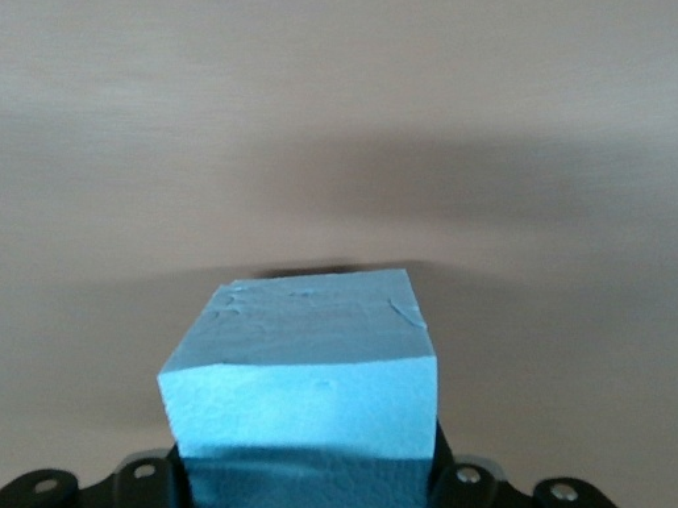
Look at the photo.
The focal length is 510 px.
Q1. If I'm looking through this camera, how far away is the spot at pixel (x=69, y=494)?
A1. Around 10.6 cm

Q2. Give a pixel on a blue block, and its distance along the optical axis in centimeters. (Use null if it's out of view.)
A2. (x=302, y=425), 11.1 cm

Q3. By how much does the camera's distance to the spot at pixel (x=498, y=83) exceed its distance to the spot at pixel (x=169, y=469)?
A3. Around 6.4 cm

